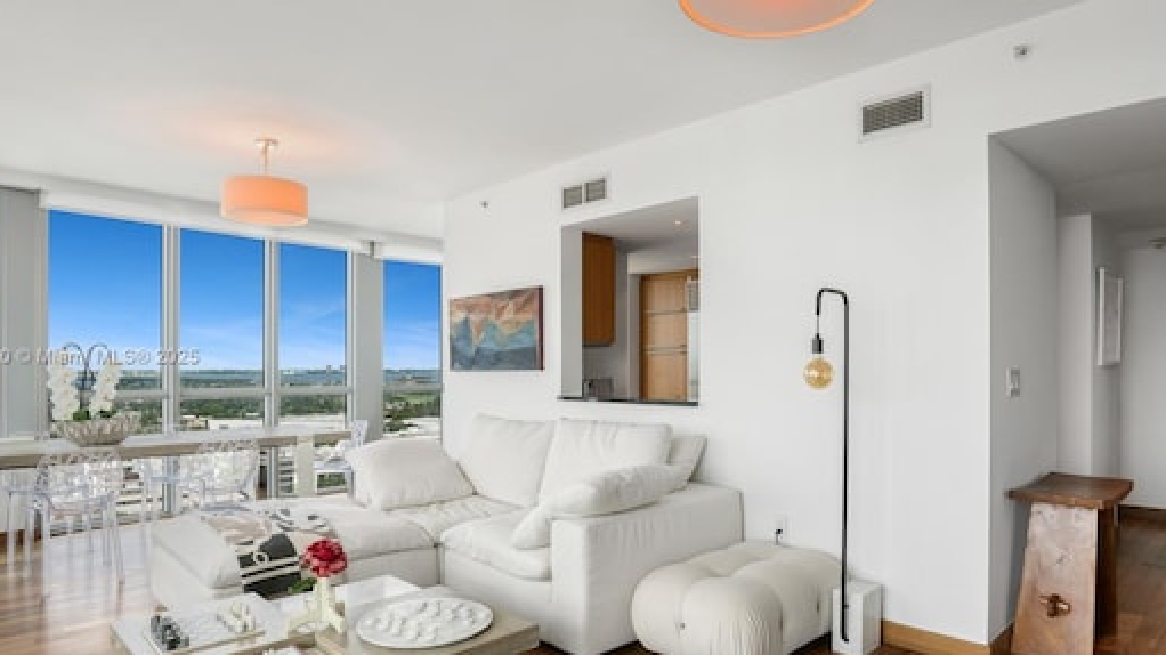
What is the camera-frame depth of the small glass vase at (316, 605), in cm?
242.2
